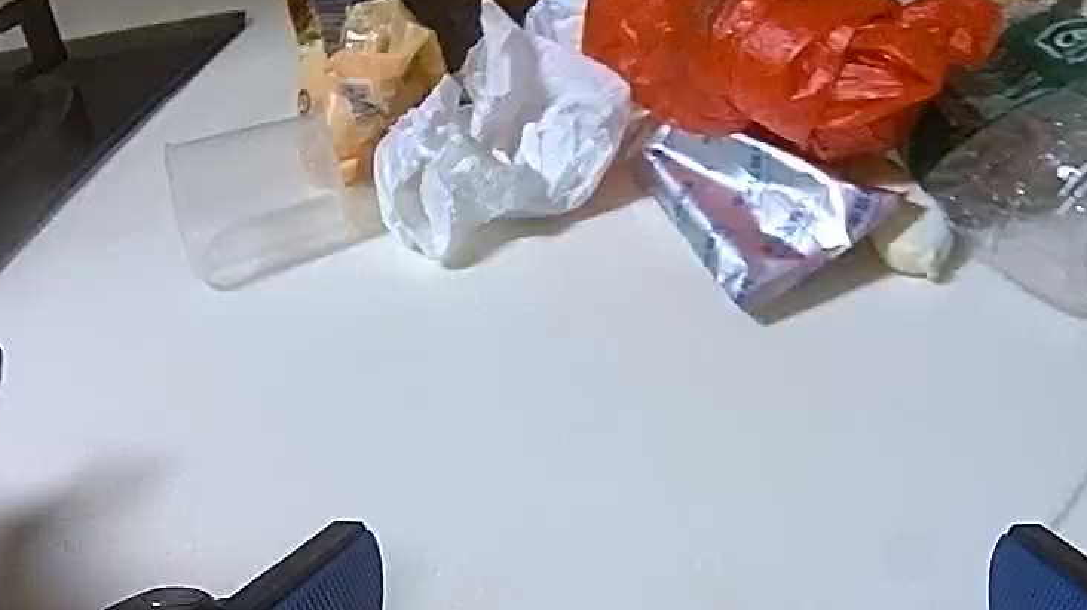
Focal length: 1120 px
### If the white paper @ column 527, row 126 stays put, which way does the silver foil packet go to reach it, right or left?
left

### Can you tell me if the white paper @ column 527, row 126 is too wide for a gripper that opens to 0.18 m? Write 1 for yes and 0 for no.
0

